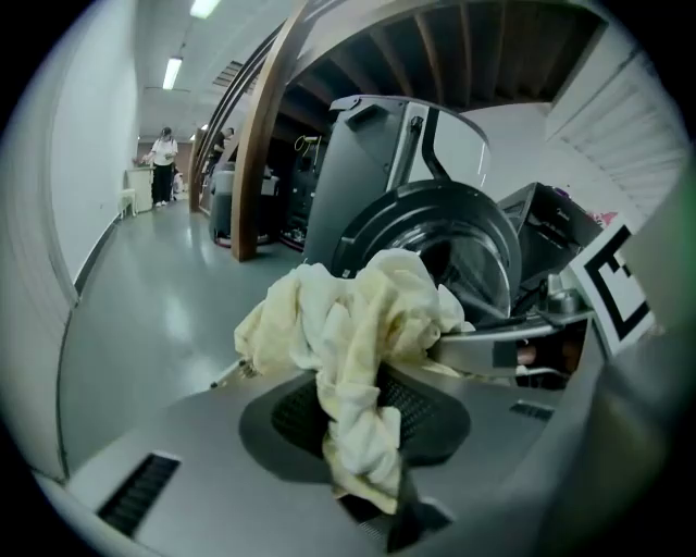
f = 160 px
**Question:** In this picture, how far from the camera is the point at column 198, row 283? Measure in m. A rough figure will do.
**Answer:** 0.78

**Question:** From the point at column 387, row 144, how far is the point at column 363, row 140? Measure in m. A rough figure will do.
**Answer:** 0.09

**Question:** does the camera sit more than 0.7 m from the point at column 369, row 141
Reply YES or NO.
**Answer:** NO

